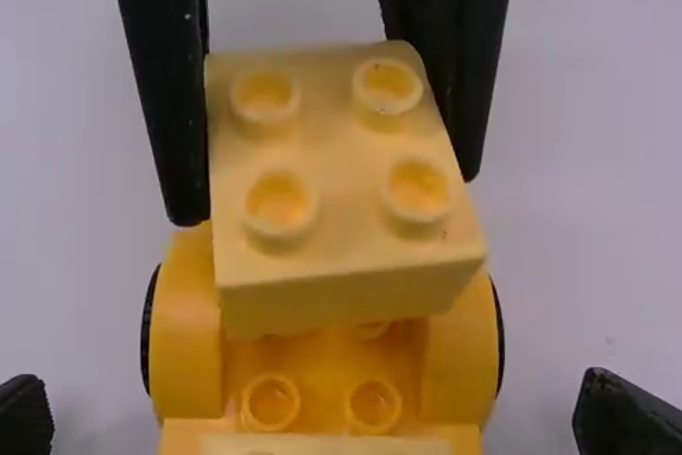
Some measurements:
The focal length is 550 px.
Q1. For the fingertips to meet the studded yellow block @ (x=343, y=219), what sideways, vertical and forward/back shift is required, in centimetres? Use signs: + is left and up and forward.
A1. [-0.4, +4.1, -1.1]

